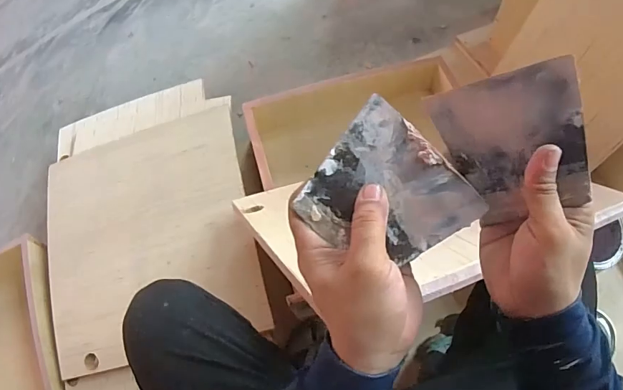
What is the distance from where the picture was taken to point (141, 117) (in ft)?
2.962

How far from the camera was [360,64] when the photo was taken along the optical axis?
1067 millimetres

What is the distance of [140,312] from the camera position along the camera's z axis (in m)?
0.486

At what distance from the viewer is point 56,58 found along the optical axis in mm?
1116

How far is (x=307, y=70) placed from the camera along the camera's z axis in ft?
3.453

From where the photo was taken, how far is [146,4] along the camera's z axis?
3.842 feet

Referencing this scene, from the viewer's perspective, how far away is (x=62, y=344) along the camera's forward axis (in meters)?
0.736

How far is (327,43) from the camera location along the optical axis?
1.100 m

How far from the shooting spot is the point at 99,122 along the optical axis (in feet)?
2.991

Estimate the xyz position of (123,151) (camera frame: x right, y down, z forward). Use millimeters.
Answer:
(-395, -99, 868)

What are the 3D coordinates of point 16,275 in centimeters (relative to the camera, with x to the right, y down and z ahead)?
(-62.6, 13.8, 76.6)
